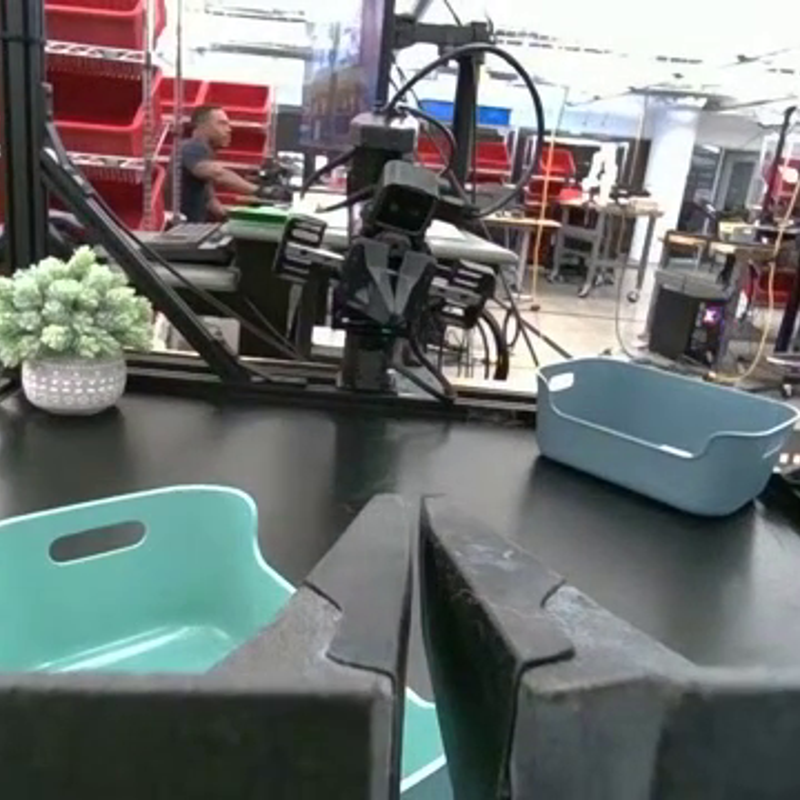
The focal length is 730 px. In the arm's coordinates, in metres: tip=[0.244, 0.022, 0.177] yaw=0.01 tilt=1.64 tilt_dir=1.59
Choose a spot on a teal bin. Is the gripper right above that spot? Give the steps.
Teal bin: at (147, 607)
Going straight down, the gripper lands: below the picture
Gap right in the picture ≈ -0.095 m
Gap up in the picture ≈ 0.231 m
Picture right, in the arm's axes = (cos(yaw), sin(yaw)) = (cos(0.01), sin(0.01)) = (1.000, 0.010)
Picture up, in the arm's axes = (-sin(yaw), cos(yaw)) = (-0.010, 1.000)
Move = gap right * picture right + gap up * picture up = -0.095 * (1.000, 0.010) + 0.231 * (-0.010, 1.000) = (-0.097, 0.230) m
Goal = tip + move = (0.244, 0.022) + (-0.097, 0.230) = (0.147, 0.252) m
Length of the move = sqrt((-0.097)^2 + 0.230^2) = 0.250 m
Lined up (within 0.02 m)? 0.250 >= 0.02, so no
